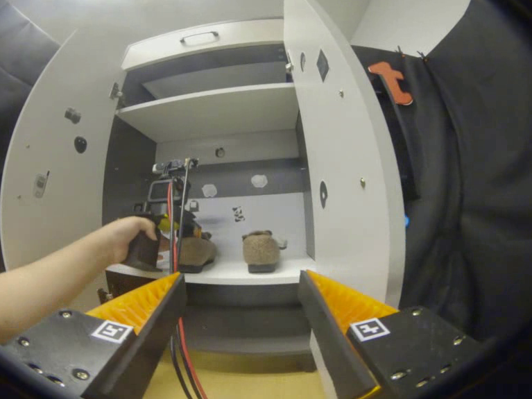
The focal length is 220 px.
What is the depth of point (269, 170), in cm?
67.8
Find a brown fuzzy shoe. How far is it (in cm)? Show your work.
Position in the image: (260, 245)
Opposite edges: (243, 252), (279, 251)
Size in the image = √((279 − 243)² + (252 − 251)²) = 36 px
Physical size ≈ 7.1 cm
Distance = focal length × physical size ÷ size in the image = 220 × 7.1 ÷ 36 = 43.4 cm
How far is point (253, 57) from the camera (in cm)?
52.5
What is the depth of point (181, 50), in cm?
49.3
